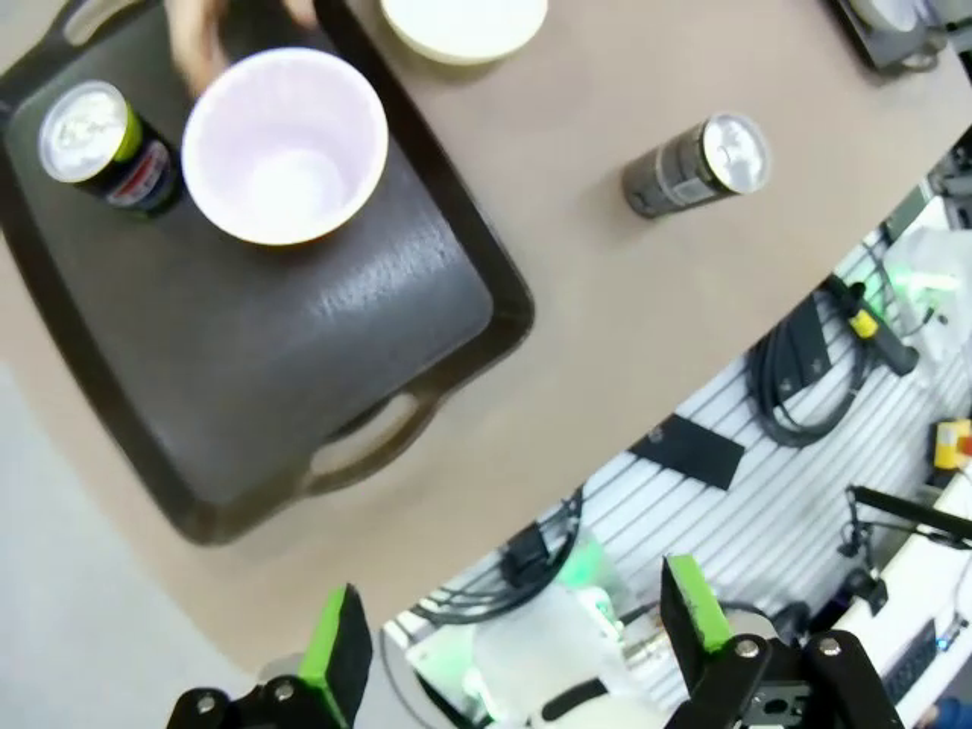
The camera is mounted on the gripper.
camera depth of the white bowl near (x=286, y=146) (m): 0.321
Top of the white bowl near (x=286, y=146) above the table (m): 0.113
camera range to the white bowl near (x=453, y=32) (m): 0.303
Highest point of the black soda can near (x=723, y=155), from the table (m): 0.114
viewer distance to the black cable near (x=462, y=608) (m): 0.507
